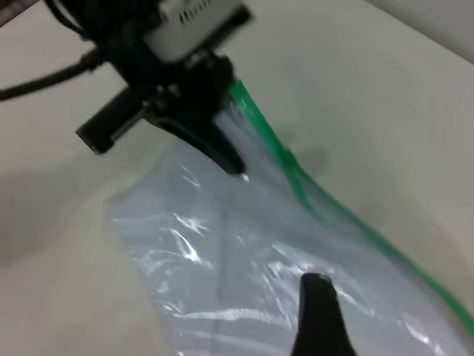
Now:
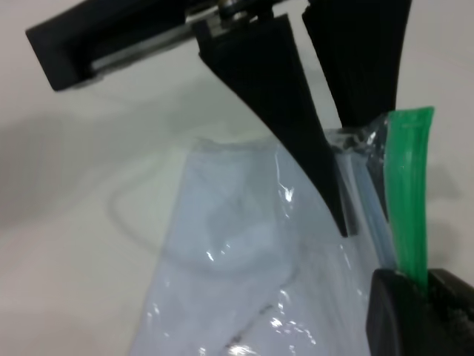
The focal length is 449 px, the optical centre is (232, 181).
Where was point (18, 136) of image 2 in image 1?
[11, 209]
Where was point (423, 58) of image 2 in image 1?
[289, 105]
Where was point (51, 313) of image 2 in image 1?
[70, 329]
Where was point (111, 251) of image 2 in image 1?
[103, 278]
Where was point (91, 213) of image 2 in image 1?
[82, 255]
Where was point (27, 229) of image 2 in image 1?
[36, 276]
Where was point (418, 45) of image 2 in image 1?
[284, 96]
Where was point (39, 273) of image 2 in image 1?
[54, 305]
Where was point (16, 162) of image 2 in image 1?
[15, 229]
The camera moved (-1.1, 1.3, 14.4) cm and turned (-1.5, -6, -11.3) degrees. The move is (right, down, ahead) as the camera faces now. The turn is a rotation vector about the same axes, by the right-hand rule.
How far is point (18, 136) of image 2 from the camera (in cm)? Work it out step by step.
Match in image 1: (11, 209)
Lens distortion: small
Corrected for the turn = (11, 209) rotated by (1.5, 6, 11.3) degrees = (66, 159)
Disparity in x = 66 - 18 = 48 px
Pixels from centre = 66 - 232 = -166 px
Depth = (focal length * move right - pixels from centre * move ahead) / disparity = (449 * (-1.1) - (-166) * 14.4) / 48 = (-493.9 - (-2390.4)) / 48 = 1896.5 / 48 = 39.5 cm
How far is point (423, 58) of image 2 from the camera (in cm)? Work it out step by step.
Match in image 1: (289, 105)
Lens distortion: small
Corrected for the turn = (289, 105) rotated by (1.5, 6, 11.3) degrees = (353, 109)
Disparity in x = 353 - 423 = -70 px
Pixels from centre = 353 - 232 = 121 px
Depth = (focal length * move right - pixels from centre * move ahead) / disparity = (449 * (-1.1) - 121 * 14.4) / (-70) = (-493.9 - 1742.4) / (-70) = -2236.3 / (-70) = 31.9 cm
